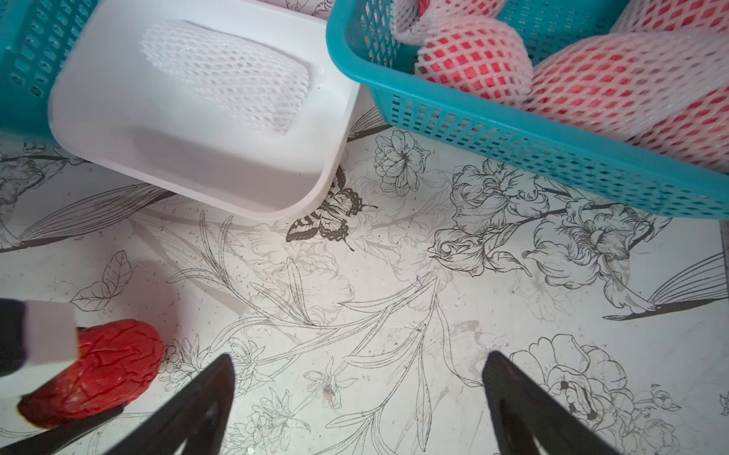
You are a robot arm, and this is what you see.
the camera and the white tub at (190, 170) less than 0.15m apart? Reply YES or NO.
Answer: NO
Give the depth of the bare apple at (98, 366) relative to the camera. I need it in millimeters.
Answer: 176mm
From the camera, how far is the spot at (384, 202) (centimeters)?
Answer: 25cm
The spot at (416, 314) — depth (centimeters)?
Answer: 23cm
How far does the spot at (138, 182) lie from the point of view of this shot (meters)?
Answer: 0.27m
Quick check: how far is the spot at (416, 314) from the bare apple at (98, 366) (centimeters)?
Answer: 24cm
